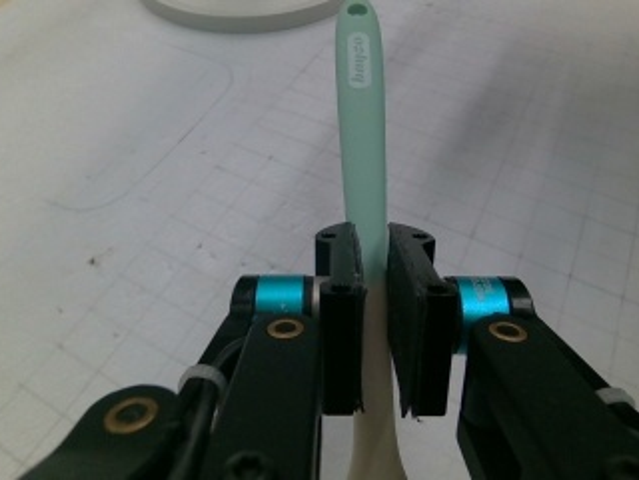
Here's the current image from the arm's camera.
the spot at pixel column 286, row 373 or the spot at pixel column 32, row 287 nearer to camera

the spot at pixel column 286, row 373

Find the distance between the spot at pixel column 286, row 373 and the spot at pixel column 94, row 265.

around 18 cm

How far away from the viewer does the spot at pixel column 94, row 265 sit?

around 21 cm

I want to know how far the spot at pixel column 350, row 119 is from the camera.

around 11 cm

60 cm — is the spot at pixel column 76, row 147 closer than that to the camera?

yes

